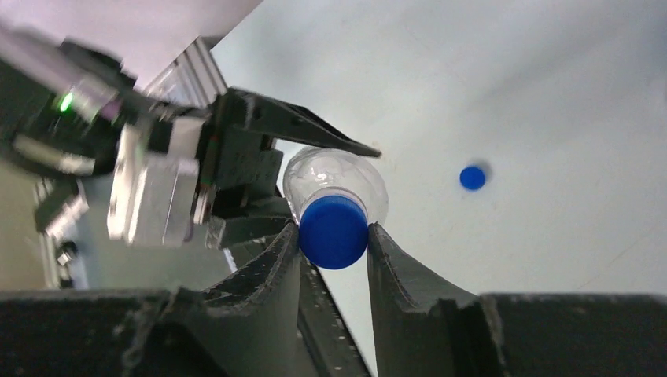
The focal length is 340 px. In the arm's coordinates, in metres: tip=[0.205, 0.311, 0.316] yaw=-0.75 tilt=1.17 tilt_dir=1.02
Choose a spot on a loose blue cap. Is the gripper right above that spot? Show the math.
Loose blue cap: at (472, 177)
Going straight down, the gripper lands at: (334, 229)
Offset right in the picture ≈ 0.046 m
Offset up in the picture ≈ 0.095 m
Picture right, in the arm's axes = (cos(yaw), sin(yaw)) = (cos(-0.75), sin(-0.75)) = (0.732, -0.682)
Picture up, in the arm's axes = (-sin(yaw), cos(yaw)) = (0.682, 0.732)
Move = offset right × picture right + offset up × picture up = 0.046 × (0.732, -0.682) + 0.095 × (0.682, 0.732) = (0.098, 0.038) m
New position = tip + move = (0.205, 0.311) + (0.098, 0.038) = (0.303, 0.349) m
Length of the move = √(0.098² + 0.038²) = 0.105 m
Lined up (within 0.02 m)? 0.105 ≥ 0.02, so no
